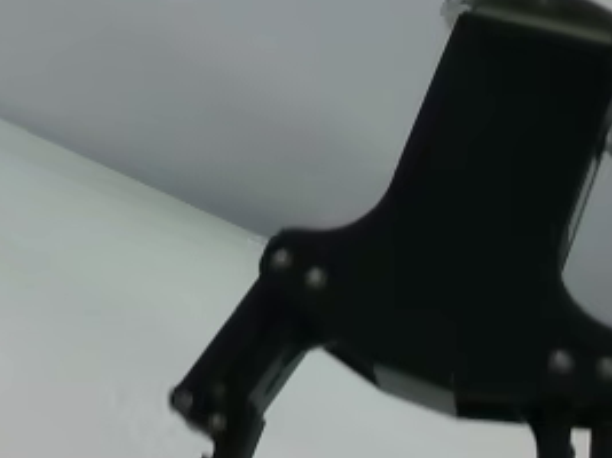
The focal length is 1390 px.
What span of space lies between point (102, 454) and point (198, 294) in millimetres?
187

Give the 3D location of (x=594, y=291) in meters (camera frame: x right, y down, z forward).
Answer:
(0.166, 0.036, 0.839)

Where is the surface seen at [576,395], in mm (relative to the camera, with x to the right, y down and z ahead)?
(57, 35, 308)

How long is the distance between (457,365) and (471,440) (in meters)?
0.338

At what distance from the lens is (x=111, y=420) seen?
1.712 ft

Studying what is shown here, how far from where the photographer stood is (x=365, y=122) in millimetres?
807

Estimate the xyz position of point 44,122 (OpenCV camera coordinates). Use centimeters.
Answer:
(-15.6, -6.4, 82.4)

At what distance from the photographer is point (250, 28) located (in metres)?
0.798

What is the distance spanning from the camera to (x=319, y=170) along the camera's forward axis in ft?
2.679

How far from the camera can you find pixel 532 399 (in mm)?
309

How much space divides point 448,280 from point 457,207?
0.017 metres

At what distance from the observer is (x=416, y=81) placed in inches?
31.41

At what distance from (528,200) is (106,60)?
0.529 metres

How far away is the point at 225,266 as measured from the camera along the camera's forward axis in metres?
0.724

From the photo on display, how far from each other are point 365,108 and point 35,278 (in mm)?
261

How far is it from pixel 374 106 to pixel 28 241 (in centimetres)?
24.1

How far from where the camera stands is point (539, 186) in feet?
1.039

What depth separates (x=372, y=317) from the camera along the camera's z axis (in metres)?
0.320
